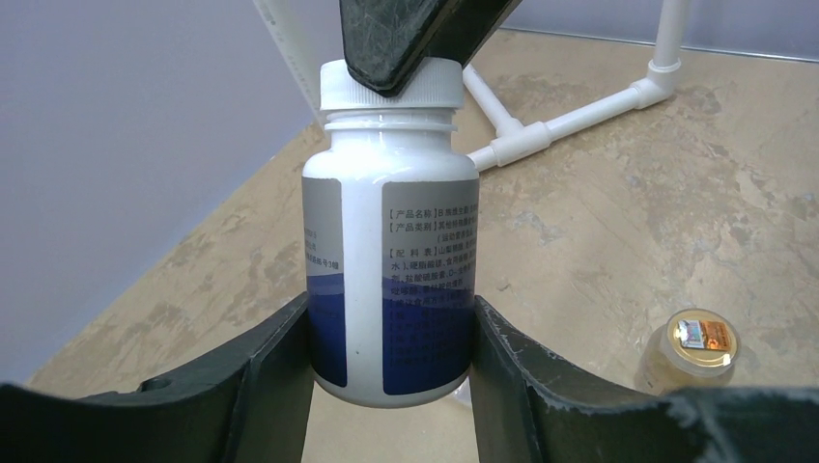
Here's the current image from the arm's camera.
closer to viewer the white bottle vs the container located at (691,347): the white bottle
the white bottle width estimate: 1.8 in
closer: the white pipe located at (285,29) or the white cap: the white cap
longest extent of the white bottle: 3.1 in
